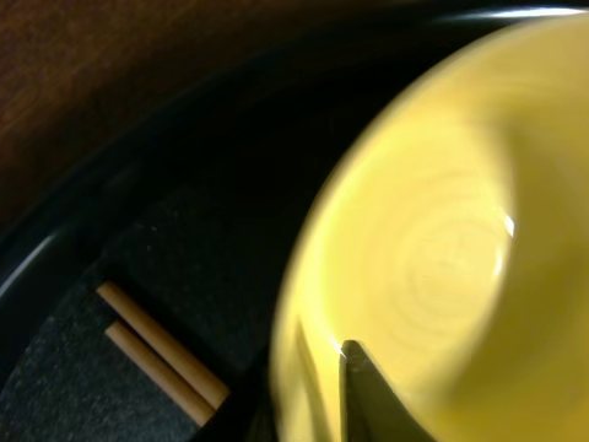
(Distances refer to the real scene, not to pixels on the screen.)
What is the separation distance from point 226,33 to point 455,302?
4.05 inches

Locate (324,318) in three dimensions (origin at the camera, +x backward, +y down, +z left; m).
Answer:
(-0.107, 0.026, -0.008)

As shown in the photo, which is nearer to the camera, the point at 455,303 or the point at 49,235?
the point at 49,235

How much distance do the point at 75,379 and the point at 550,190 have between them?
0.488 ft

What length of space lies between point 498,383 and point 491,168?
6.9cm

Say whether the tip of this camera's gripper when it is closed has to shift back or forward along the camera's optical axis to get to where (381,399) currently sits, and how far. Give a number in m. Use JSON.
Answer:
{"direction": "back", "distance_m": 0.030}

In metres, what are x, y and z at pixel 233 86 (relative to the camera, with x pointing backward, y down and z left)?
(-0.107, -0.036, 0.016)

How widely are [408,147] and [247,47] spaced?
5.2 cm

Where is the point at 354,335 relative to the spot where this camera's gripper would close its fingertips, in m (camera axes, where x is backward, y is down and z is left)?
(-0.018, -0.001, -0.013)

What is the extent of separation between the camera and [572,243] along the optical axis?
120 mm

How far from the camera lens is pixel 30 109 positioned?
104 mm

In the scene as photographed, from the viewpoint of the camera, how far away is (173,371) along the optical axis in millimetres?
117

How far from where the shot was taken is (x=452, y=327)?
122 millimetres

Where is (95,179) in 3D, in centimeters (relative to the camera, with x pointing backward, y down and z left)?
(-10.2, -1.0, 5.0)

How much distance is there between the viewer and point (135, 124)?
0.352ft

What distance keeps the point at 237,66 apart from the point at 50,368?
9.7cm

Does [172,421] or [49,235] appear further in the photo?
[172,421]

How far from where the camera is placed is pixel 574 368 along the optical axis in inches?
4.73

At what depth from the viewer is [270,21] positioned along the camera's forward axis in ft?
0.360

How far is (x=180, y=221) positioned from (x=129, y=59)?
44 millimetres

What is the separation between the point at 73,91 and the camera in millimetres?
105

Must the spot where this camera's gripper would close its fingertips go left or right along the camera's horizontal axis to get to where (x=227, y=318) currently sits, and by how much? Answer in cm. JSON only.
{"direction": "left", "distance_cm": 2.4}

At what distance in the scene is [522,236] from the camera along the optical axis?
12.0 cm

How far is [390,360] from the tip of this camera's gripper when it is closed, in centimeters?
3.6
